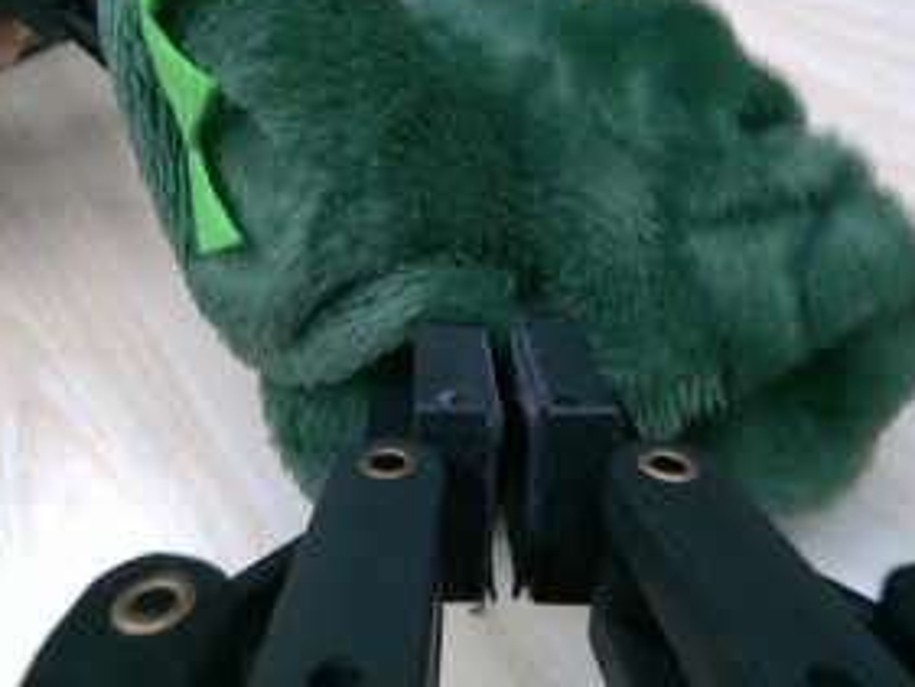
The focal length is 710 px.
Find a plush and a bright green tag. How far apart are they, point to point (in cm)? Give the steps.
Plush: pixel (480, 138), depth ≈ 10.3 cm
Bright green tag: pixel (190, 83), depth ≈ 12.1 cm
Offset across the image ≈ 5.0 cm
Depth offset = 12.1 - 10.3 = 1.8 cm
Total distance = √(offset across the image² + depth offset²) = √(5.0² + 1.8²) = 5.3 cm
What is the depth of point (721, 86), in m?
0.125
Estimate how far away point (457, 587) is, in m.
0.077
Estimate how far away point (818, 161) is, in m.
0.112
